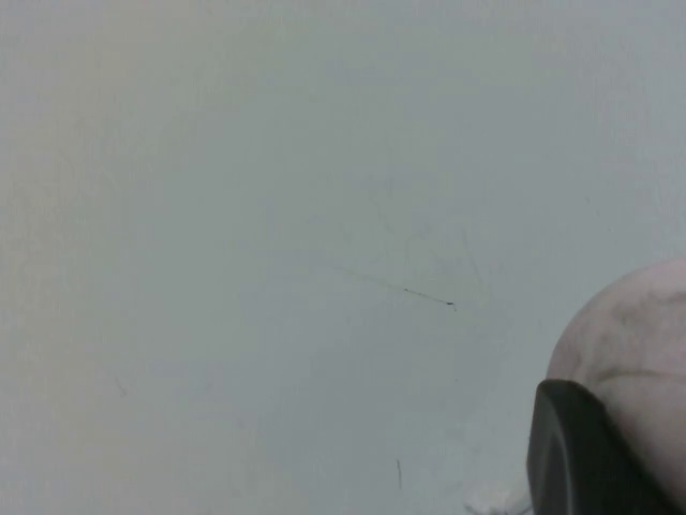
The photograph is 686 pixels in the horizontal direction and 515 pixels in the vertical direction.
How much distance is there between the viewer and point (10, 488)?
12.29 inches

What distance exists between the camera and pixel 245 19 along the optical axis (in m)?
0.314

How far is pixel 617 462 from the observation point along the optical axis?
0.083 metres

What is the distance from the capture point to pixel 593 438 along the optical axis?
90 millimetres

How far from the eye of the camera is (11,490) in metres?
0.312

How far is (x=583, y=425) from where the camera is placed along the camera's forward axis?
9.3 centimetres
